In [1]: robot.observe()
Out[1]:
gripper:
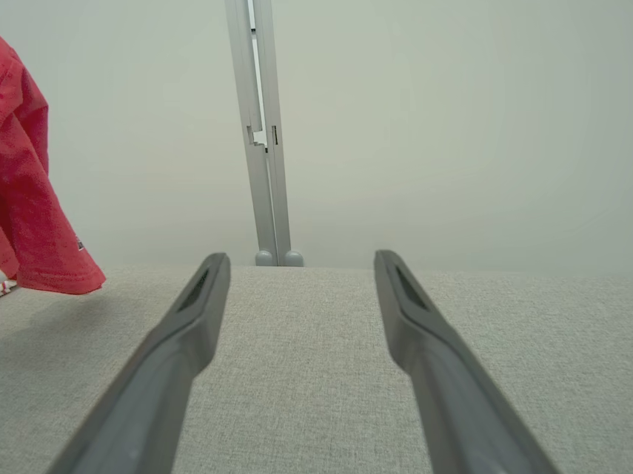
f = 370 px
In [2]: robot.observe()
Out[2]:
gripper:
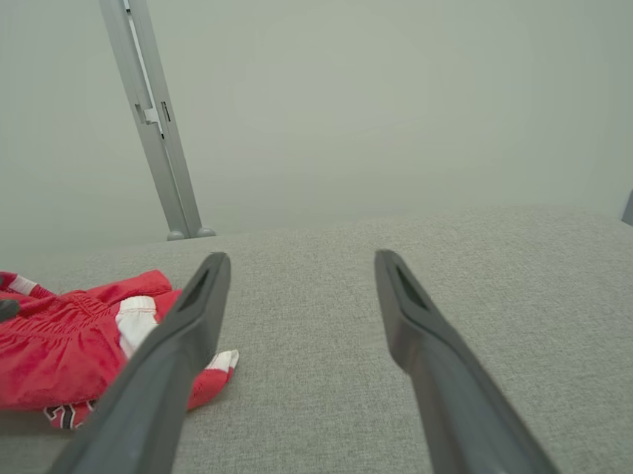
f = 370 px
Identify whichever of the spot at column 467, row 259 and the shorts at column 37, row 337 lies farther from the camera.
the spot at column 467, row 259
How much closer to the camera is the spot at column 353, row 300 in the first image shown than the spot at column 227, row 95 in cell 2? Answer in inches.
11 inches
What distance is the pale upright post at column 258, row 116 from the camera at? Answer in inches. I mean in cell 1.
27 inches
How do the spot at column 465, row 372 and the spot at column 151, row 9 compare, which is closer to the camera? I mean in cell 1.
the spot at column 465, row 372
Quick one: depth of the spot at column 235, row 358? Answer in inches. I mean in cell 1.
12 inches
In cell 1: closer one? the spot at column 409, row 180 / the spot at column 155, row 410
the spot at column 155, row 410
